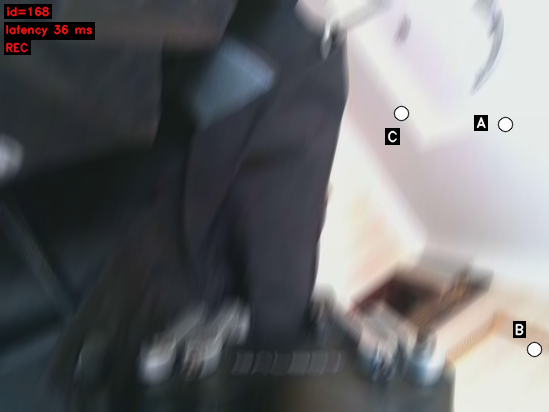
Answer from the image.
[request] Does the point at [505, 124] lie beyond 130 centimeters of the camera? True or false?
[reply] True.
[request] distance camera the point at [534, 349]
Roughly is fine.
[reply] 203 centimeters.
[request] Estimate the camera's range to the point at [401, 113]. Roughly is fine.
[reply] 297 centimeters.
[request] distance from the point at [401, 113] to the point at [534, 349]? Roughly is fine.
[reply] 172 centimeters.
